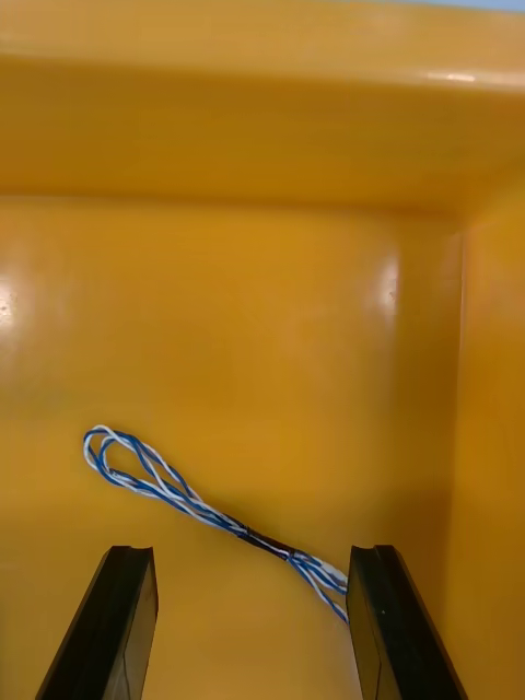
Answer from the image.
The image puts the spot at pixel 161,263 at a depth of 5.5 inches.
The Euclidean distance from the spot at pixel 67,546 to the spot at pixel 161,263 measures 3.8 inches.
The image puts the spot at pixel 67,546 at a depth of 5.5 inches.
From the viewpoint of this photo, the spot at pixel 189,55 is 3.0 inches away.
